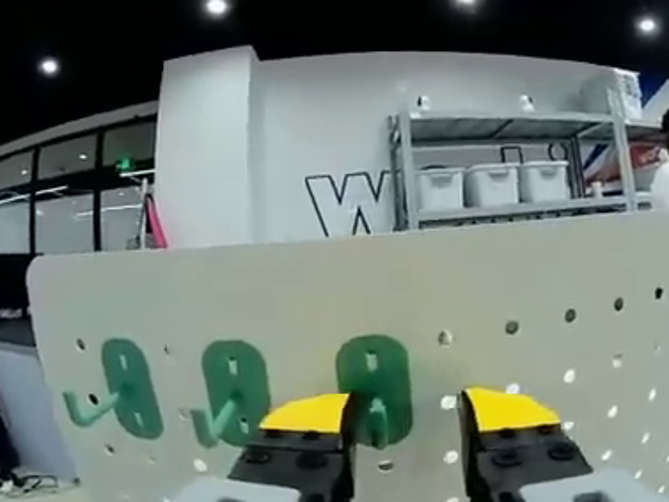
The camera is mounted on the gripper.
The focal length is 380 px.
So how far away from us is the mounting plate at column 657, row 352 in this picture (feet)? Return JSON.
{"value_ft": 0.4}

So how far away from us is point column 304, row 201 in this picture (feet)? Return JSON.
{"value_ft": 8.6}

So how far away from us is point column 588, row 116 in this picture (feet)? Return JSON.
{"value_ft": 6.3}

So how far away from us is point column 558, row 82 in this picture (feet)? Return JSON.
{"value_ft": 8.2}

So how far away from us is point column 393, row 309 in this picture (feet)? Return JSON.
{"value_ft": 0.4}

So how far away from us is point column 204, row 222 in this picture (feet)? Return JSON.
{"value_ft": 7.7}

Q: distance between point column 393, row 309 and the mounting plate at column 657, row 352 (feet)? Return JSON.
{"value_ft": 0.4}

